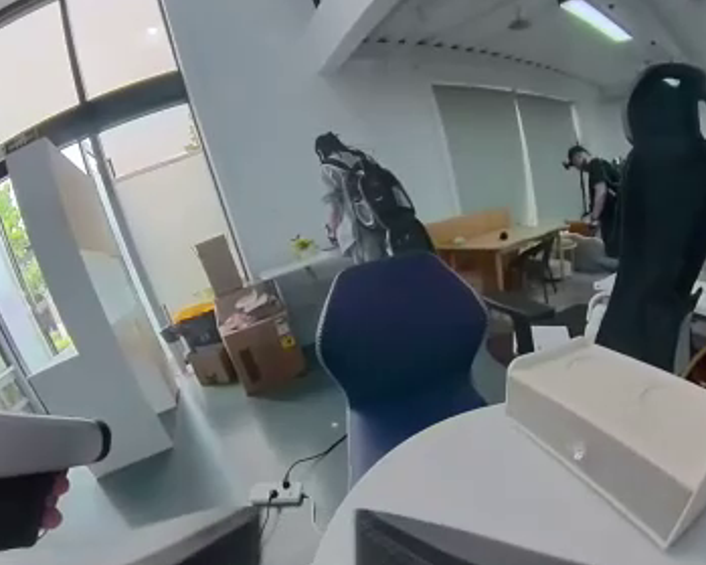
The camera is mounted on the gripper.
Measured from the camera, the surface at <43, 294> is 243 cm away.
Between the surface at <290, 112> and the surface at <379, 371>, the distance is 260 cm.
The camera's distance to the surface at <255, 201> comes out to 258 cm.
